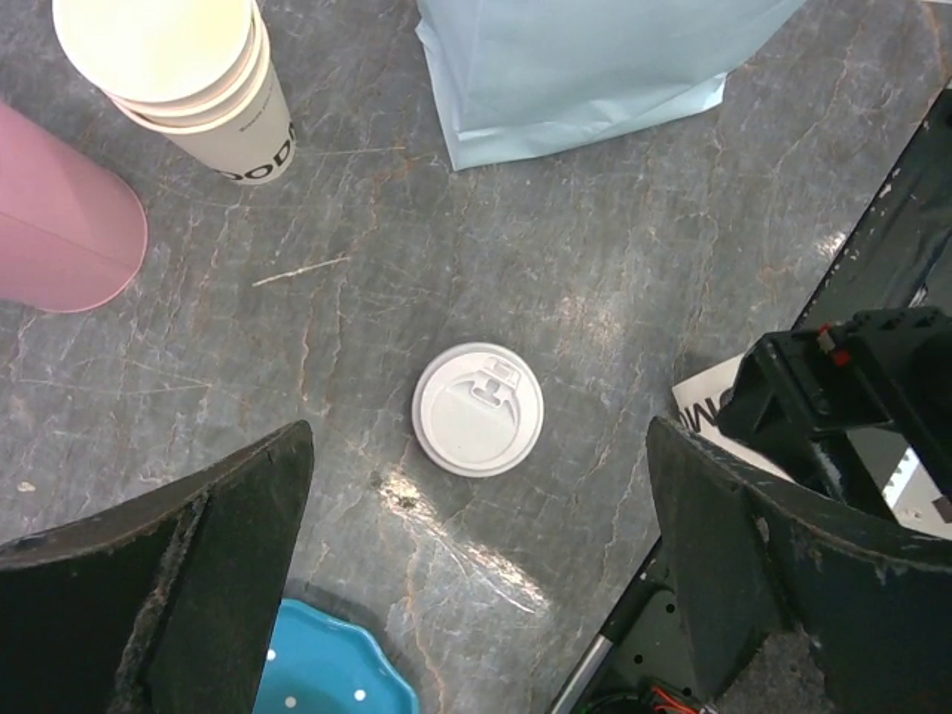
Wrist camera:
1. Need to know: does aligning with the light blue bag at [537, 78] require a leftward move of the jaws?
No
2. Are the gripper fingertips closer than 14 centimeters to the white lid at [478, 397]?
No
